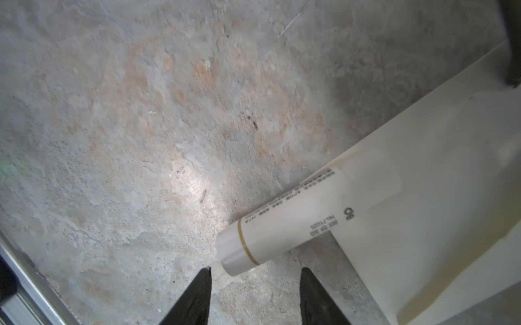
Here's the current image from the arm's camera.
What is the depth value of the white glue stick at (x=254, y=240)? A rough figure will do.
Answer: 4 inches
